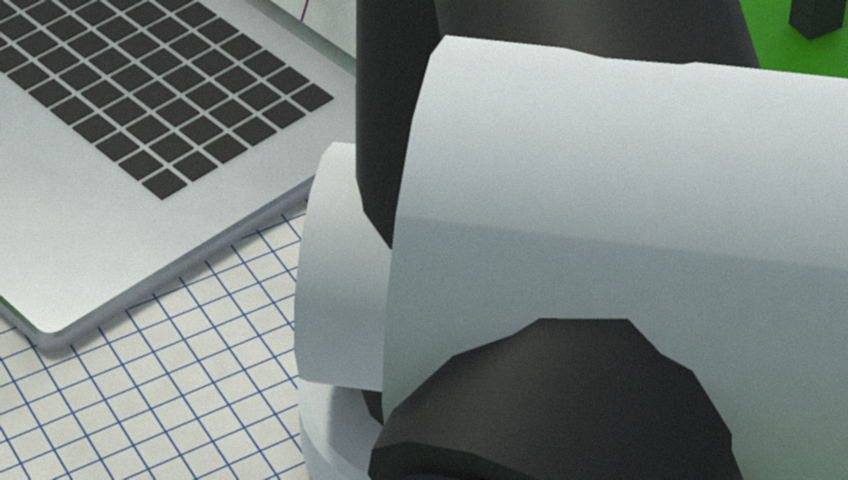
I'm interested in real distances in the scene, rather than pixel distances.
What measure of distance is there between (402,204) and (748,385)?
0.265 feet

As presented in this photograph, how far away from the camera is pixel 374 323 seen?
0.765 m

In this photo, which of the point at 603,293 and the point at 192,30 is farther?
the point at 192,30

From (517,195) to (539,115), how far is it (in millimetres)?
20

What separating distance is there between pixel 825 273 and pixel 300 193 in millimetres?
588

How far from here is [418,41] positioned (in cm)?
70.2

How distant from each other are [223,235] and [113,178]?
0.069 m

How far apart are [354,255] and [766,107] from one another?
0.352 meters

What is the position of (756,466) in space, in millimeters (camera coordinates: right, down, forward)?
(71, 48, 424)

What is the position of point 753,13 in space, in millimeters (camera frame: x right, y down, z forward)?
(391, -269, 2374)

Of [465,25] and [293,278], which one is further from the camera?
[293,278]

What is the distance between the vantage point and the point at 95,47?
104.9 cm

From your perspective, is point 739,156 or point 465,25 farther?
point 465,25

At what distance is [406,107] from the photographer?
721 millimetres

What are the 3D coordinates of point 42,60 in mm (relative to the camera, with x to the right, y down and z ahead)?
(-199, -94, 1042)

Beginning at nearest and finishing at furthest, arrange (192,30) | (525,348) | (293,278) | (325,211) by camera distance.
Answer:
(525,348) → (325,211) → (293,278) → (192,30)

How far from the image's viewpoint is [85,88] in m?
1.027

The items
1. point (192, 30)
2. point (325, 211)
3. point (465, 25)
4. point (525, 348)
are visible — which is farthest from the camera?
point (192, 30)

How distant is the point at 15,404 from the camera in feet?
2.913

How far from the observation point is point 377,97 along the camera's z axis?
729 millimetres

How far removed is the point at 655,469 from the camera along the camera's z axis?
0.403 meters

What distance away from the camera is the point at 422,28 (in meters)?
0.698

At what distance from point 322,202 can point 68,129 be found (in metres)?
0.275
